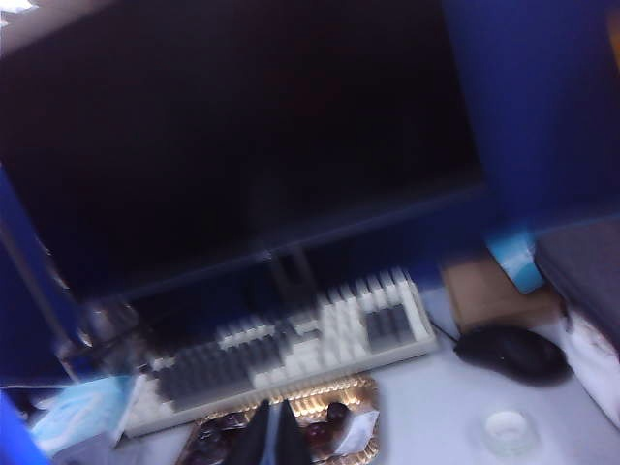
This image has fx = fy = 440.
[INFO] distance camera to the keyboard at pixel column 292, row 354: 61 centimetres
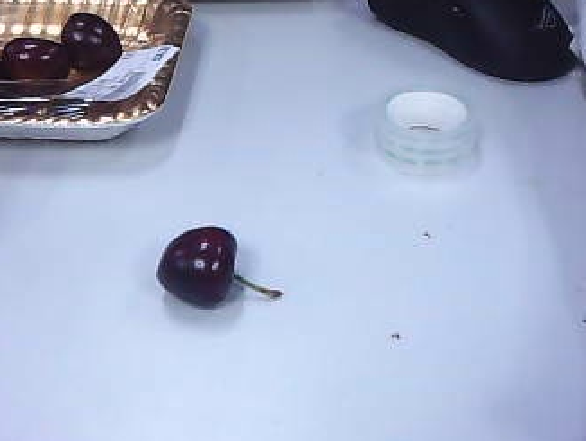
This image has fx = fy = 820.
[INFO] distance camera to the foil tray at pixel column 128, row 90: 37 centimetres
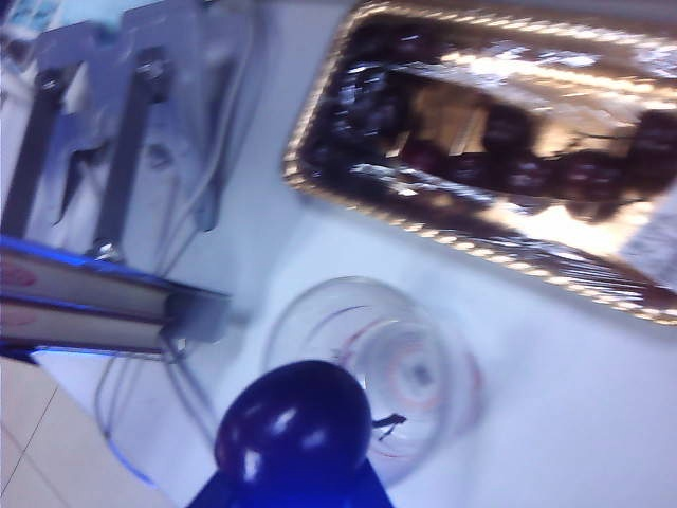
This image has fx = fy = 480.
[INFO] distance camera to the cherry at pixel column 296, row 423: 8 centimetres
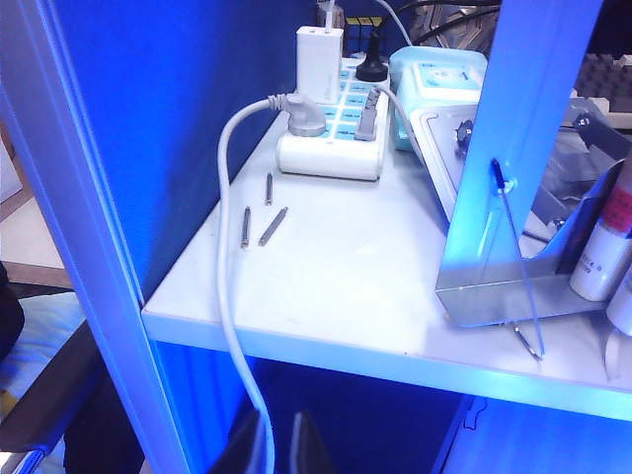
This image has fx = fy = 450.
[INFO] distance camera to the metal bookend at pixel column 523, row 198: 25 centimetres
